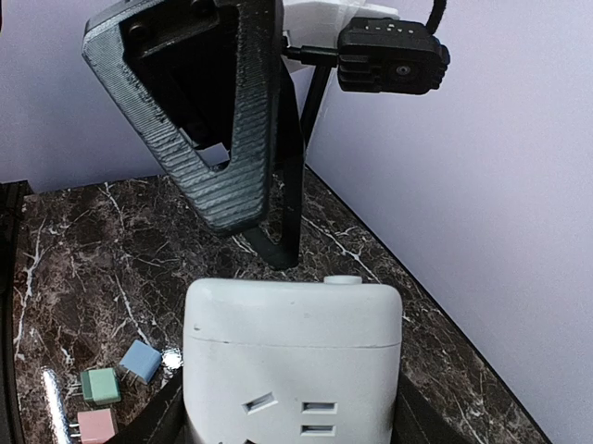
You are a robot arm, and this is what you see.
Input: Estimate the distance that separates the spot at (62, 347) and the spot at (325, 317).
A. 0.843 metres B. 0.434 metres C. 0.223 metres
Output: B
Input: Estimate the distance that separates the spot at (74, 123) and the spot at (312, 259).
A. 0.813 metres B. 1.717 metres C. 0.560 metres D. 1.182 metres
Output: C
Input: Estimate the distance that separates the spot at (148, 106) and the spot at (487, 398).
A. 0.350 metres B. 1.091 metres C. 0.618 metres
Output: C
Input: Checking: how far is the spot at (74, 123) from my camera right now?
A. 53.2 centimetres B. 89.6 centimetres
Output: A
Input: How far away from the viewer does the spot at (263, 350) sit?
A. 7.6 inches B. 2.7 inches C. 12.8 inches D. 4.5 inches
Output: B
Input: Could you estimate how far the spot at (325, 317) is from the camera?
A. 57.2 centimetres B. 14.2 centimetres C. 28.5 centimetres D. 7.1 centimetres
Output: D
